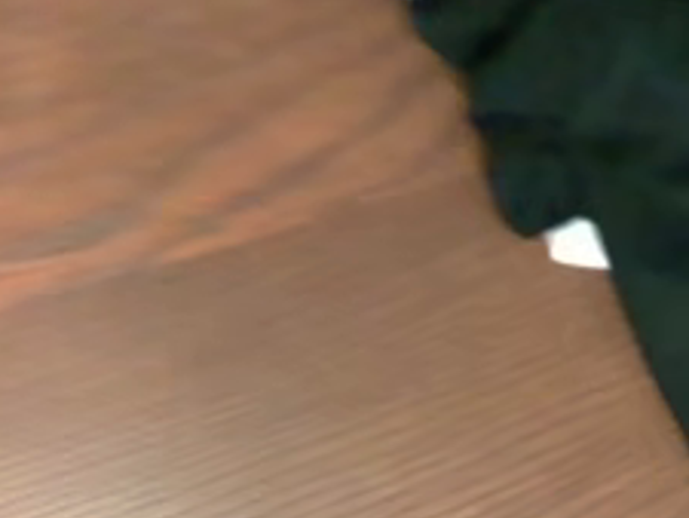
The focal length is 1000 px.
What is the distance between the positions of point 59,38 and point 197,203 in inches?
3.00

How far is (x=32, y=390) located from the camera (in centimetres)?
34.2

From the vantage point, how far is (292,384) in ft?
1.148

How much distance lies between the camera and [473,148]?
14.11 inches

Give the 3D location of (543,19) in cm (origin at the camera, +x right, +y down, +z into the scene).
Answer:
(6.4, -7.7, 31.4)

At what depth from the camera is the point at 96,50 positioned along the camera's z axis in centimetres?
34.7

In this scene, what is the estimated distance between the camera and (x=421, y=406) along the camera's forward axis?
1.161ft

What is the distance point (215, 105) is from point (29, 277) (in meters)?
0.087

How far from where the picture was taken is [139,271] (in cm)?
34.6

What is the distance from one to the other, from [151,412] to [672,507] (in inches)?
7.31

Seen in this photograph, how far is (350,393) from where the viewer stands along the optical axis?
35.2cm

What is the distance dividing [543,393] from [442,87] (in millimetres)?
115

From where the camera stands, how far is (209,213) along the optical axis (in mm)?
349

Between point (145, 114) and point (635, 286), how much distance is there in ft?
0.606

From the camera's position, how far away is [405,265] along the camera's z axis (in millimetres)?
355

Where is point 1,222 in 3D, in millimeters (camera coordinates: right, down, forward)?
(-118, -13, 342)

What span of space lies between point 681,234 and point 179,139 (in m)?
0.182

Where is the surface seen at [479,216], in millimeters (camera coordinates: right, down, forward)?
(49, -16, 358)
